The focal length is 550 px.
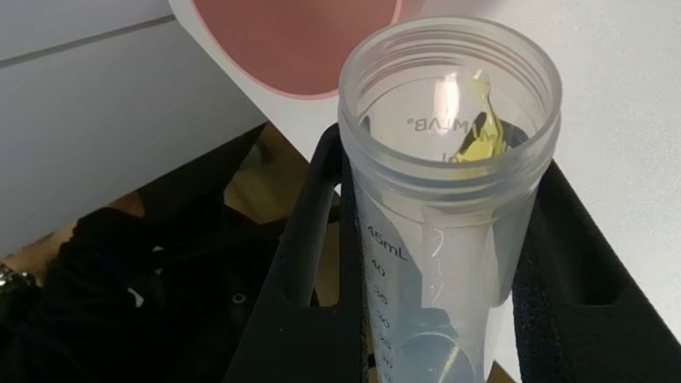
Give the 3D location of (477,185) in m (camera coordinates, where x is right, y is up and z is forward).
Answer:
(0.022, 0.001, 0.087)

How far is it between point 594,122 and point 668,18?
0.205ft

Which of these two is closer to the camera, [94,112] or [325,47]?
[325,47]

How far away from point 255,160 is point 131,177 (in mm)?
1008

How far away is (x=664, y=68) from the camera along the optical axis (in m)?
0.24

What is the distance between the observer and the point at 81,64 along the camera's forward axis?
0.45 m

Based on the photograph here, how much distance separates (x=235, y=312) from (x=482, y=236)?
3.012 feet

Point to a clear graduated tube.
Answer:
(441, 236)

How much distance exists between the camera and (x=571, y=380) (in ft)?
0.22

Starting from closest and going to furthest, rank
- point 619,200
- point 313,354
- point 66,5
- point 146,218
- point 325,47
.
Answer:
point 313,354
point 619,200
point 325,47
point 66,5
point 146,218

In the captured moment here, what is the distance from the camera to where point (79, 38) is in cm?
41.9

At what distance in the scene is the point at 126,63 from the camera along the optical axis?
49.1 cm

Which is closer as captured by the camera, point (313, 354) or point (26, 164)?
point (313, 354)

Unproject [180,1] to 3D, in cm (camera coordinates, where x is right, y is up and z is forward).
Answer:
(-12.5, 15.0, 43.7)

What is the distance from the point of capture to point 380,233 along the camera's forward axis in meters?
0.10

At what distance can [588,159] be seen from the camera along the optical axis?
0.29 meters

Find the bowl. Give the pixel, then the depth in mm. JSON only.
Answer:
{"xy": [271, 31], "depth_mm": 320}

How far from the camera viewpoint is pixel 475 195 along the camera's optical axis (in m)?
0.09
